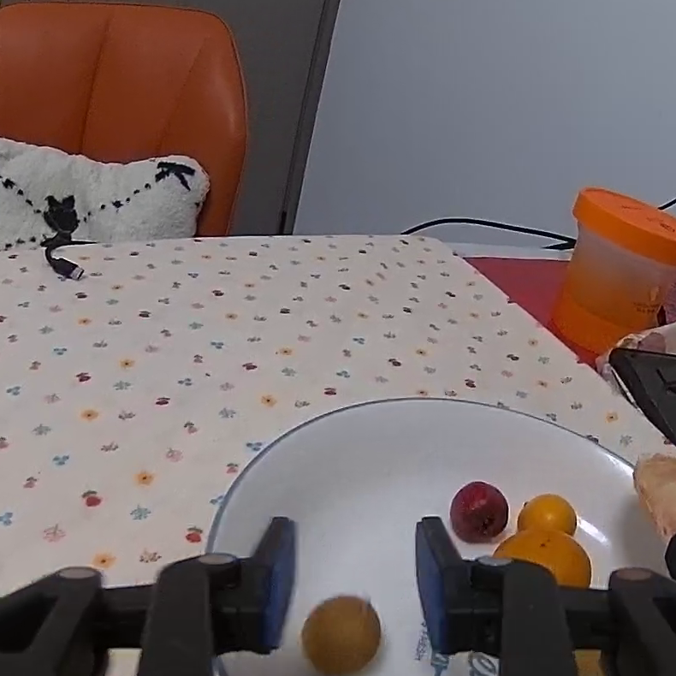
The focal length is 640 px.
In the camera image, which way should you move to go from the orange at column 548, row 511 toward the small brown fruit at column 339, row 638, right or left?
(A) left
(B) right

A

Using clock directions with 12 straight ahead, is the small red fruit at column 477, row 507 nearer 9 o'clock or 3 o'clock for someone in front of the camera facing it?
(A) 9 o'clock
(B) 3 o'clock

A

Using screen coordinates where y increases downward, is the dy needed to move a cursor from the small red fruit at column 477, row 507 to the small brown fruit at column 339, row 638 positive or negative?
(A) positive
(B) negative

A

